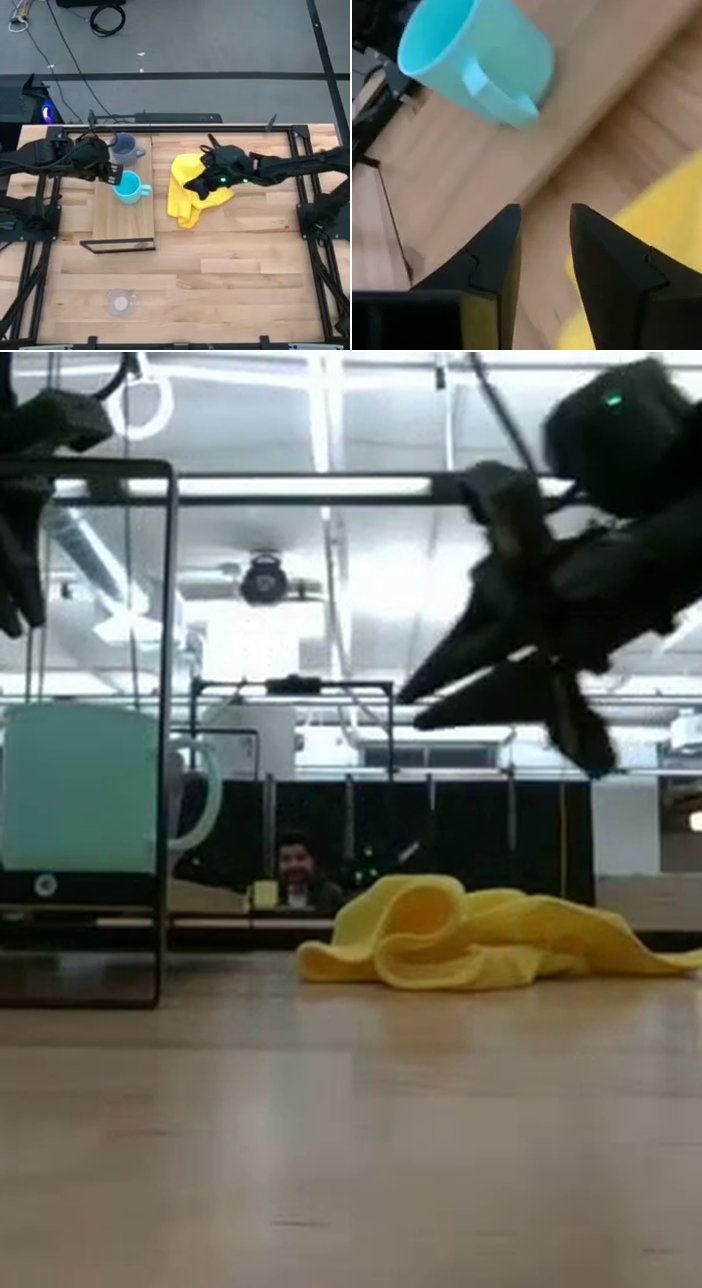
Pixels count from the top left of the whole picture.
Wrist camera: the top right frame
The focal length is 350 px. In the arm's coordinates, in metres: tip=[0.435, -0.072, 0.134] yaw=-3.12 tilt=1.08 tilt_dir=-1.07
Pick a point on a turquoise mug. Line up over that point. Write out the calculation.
Turquoise mug: pixel (471, 48)
Where the gripper would land: (696, 285)
Gap right in the image ≈ -0.057 m
Gap up in the image ≈ 0.122 m
Image right, in the arm's axes = (cos(yaw), sin(yaw)) = (cos(-3.12), sin(-3.12)) = (-1.000, -0.022)
Image up, in the arm's axes = (-sin(yaw), cos(yaw)) = (0.022, -1.000)
Move = gap right × image right + gap up × image up = -0.057 × (-1.000, -0.022) + 0.122 × (0.022, -1.000) = (0.060, -0.121) m
New position = tip + move = (0.435, -0.072) + (0.060, -0.121) = (0.495, -0.193) m
Distance to move = √(0.060² + (-0.121)²) = 0.135 m
Lined up before the move (within 0.02 m)? 0.135 ≥ 0.02, so no
